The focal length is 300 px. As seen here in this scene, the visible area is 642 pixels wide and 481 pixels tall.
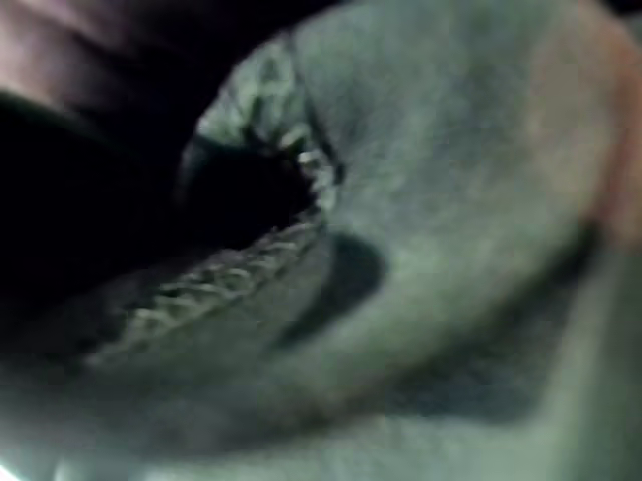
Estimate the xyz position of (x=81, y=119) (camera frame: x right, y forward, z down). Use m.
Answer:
(-0.042, 0.055, -0.024)

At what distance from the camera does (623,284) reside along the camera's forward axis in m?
0.034

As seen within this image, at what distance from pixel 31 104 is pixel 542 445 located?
8.4 cm

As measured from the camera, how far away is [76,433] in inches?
1.09

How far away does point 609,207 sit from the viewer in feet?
0.117

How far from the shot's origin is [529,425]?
0.099 ft

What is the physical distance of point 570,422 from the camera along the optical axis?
29 millimetres

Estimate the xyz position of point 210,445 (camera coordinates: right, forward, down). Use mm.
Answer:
(-15, 43, 28)

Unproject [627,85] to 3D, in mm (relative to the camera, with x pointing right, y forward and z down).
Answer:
(39, 36, -21)

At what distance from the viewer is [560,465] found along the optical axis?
2.8 cm

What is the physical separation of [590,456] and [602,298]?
0.017 m

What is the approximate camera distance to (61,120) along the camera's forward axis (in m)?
0.051

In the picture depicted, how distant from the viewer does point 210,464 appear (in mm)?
39

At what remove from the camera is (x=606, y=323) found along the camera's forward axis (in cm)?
3.2

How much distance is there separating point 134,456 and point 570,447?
1.92 inches

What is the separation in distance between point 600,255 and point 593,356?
12mm
